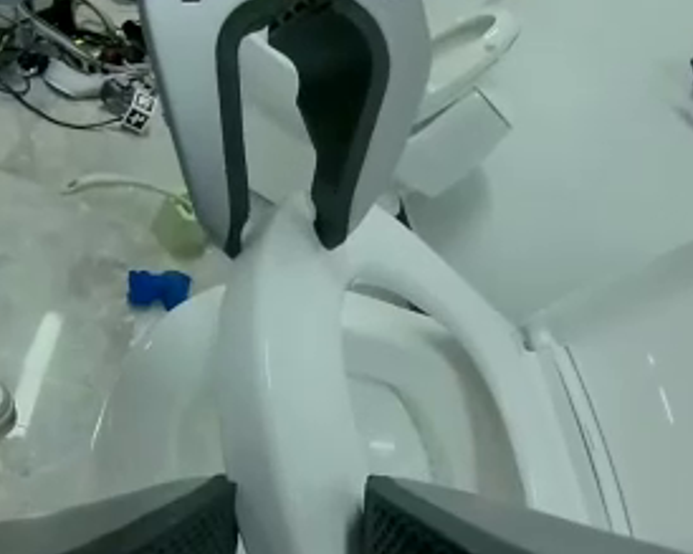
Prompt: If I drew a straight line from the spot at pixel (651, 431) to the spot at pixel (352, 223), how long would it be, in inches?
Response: About 19.0 in.

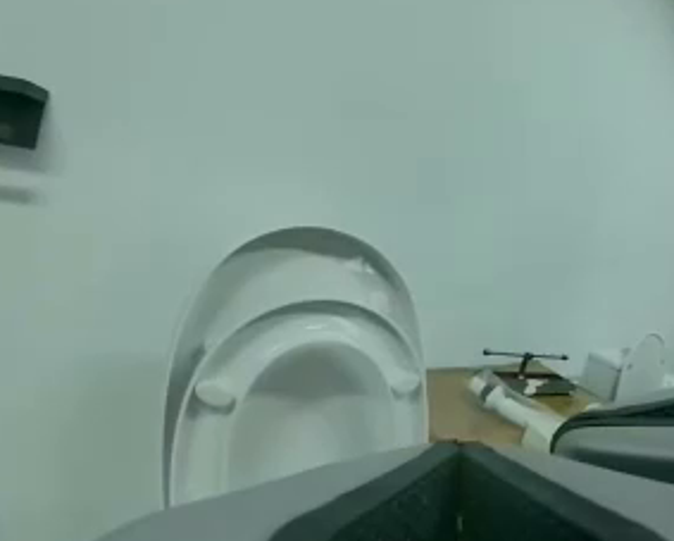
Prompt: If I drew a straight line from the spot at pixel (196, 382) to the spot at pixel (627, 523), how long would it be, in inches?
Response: About 16.5 in.

